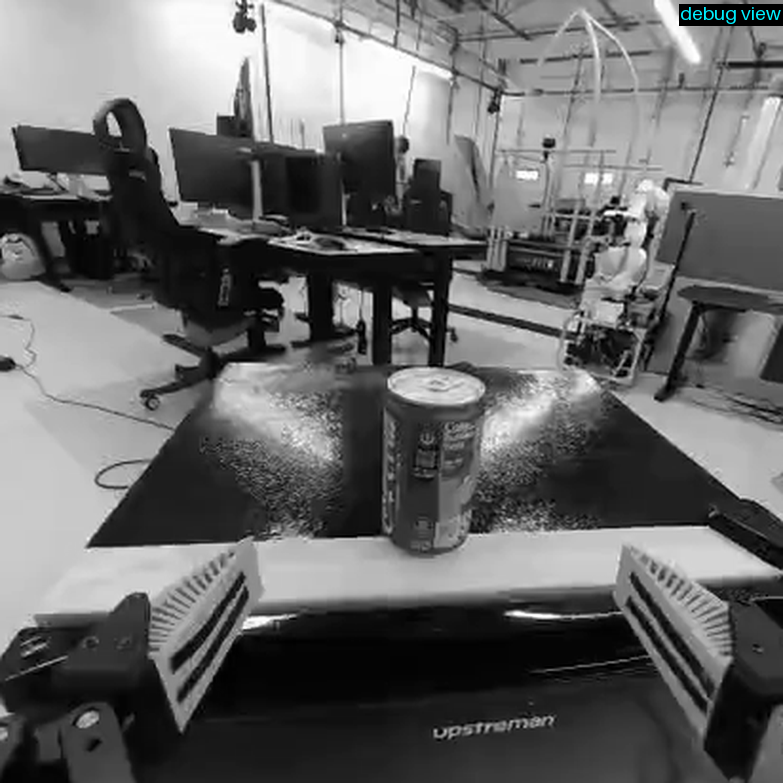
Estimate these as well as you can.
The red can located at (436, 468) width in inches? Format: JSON {"result_in": 2}
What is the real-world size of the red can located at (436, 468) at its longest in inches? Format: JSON {"result_in": 4}
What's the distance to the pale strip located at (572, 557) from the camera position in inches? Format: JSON {"result_in": 12}
